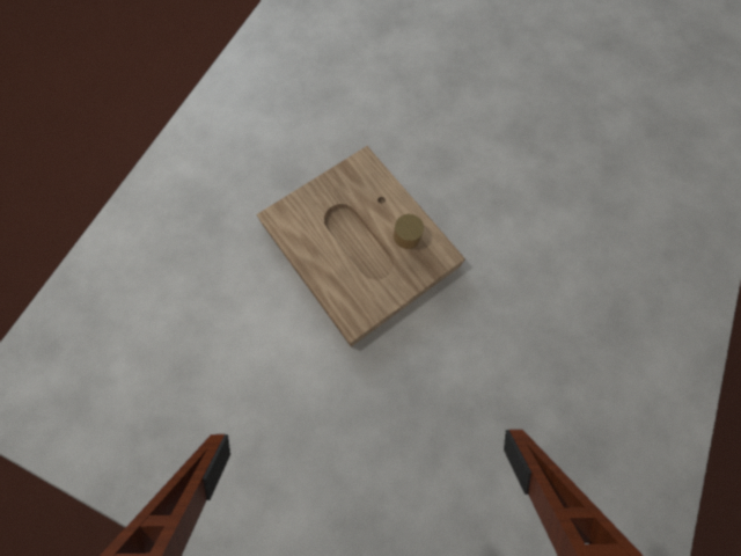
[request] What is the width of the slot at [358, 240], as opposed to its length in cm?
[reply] 3.2
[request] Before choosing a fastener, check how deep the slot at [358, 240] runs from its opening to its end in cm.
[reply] 0.9
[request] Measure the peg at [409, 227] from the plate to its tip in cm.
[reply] 1.9
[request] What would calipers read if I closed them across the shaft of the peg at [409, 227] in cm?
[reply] 2.6
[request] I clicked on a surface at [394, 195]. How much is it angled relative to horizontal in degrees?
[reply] 0
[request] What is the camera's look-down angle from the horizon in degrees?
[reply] 72
